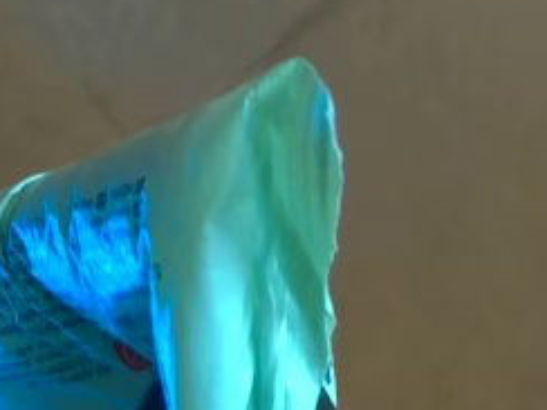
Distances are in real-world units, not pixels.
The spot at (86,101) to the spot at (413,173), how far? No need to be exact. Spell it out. Eleven centimetres
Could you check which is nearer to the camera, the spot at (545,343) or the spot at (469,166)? The spot at (469,166)
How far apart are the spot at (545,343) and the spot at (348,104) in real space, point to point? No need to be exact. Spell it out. Twelve centimetres
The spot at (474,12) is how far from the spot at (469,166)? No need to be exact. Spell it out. Five centimetres
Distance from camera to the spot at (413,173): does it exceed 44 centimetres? No
